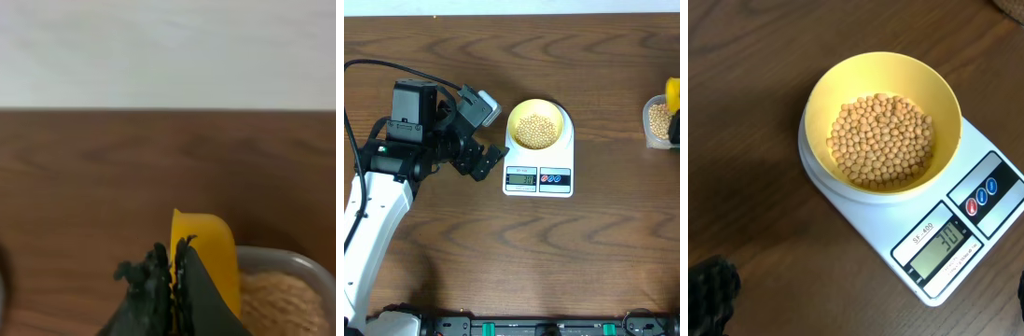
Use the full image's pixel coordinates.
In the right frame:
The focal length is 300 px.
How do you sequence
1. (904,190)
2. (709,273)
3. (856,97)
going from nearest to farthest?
(709,273), (904,190), (856,97)

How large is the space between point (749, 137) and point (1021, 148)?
0.28m

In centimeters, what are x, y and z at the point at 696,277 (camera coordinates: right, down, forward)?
(-4.2, 2.9, 8.4)

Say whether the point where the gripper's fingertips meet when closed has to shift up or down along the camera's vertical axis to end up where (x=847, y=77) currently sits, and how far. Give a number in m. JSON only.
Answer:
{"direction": "up", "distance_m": 0.110}

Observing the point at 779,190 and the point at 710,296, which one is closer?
the point at 710,296

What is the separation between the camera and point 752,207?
29.4 centimetres

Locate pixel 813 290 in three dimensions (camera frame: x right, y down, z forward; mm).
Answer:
(-37, 107, 268)

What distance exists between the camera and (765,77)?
34.2 centimetres

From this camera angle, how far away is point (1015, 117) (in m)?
0.32

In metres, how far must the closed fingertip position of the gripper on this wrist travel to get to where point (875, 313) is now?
0.19

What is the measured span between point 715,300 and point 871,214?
0.18 m

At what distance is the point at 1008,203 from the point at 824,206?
6.86 inches

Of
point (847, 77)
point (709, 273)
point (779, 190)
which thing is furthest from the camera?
point (779, 190)

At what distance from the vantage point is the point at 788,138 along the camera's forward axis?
0.32m

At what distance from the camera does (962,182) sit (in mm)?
277

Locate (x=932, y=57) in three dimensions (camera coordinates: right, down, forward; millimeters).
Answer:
(89, -129, 348)

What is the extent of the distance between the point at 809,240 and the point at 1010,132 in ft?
0.77

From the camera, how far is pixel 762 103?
1.087 ft

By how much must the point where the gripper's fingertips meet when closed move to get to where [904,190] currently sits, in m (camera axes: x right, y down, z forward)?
(0.028, -0.017, 0.124)

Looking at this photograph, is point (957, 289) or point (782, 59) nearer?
point (957, 289)

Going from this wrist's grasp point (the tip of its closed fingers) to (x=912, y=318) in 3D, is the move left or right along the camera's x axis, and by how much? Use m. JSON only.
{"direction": "right", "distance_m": 0.042}

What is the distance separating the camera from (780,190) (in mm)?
299

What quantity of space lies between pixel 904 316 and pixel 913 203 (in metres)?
0.10

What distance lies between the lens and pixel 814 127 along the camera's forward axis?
0.25 metres

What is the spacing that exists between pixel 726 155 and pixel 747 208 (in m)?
0.06

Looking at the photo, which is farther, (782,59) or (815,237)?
(782,59)

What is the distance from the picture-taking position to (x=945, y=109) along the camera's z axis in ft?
0.82
